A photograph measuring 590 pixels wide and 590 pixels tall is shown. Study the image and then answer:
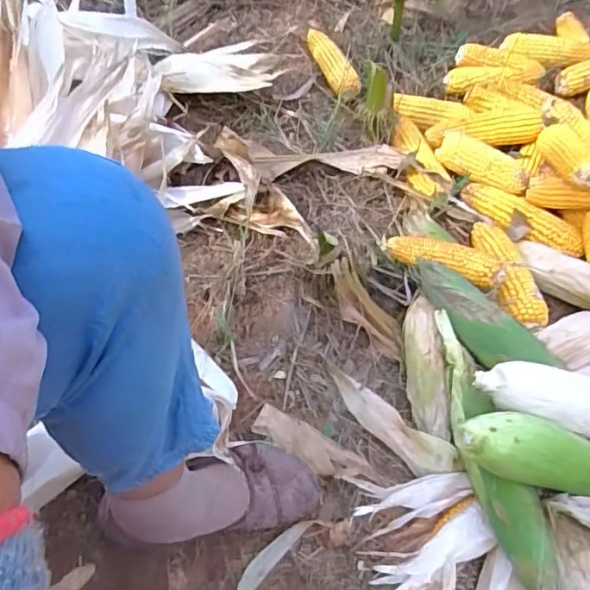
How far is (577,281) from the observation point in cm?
80.2

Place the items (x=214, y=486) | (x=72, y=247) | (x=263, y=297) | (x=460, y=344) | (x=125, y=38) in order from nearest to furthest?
(x=72, y=247) < (x=214, y=486) < (x=460, y=344) < (x=263, y=297) < (x=125, y=38)

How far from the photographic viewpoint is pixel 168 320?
32.7cm

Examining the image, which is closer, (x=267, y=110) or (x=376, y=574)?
(x=376, y=574)

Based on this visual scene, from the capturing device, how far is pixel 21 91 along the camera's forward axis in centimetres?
78.2

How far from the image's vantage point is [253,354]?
0.77 m

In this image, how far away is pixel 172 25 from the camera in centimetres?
122.7

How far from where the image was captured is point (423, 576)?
1.958 feet

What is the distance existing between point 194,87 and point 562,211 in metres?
0.68

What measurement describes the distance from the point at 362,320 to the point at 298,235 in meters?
0.20

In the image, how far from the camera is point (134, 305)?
0.972 feet

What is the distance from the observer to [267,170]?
974 millimetres

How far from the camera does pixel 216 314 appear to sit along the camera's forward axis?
2.517 feet

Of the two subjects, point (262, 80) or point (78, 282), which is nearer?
point (78, 282)

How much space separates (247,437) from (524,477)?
1.077ft

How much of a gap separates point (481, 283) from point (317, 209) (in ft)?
1.00

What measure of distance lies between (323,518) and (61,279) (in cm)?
49.0

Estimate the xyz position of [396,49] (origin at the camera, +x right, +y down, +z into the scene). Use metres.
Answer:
(0.223, -0.539, 1.197)

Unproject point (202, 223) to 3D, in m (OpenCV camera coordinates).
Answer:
(-0.150, -0.115, 0.880)

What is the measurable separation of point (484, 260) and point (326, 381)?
27.7 cm

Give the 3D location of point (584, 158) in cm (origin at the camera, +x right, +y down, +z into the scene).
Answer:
(43.6, -20.6, 82.2)

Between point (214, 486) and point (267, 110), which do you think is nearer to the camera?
point (214, 486)

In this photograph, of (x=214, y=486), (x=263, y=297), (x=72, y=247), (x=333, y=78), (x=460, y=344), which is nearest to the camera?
(x=72, y=247)
